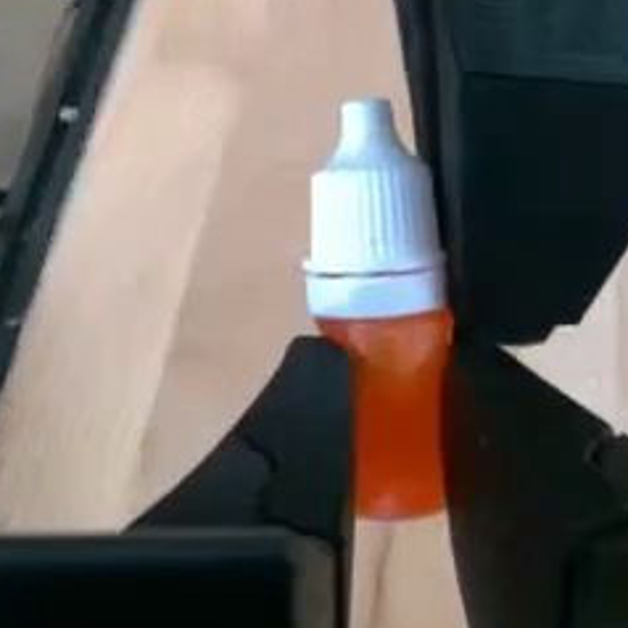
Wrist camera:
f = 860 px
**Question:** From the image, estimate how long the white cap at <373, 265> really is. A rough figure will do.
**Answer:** 24 millimetres.

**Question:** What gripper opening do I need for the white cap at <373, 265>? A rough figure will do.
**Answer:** 13 millimetres.

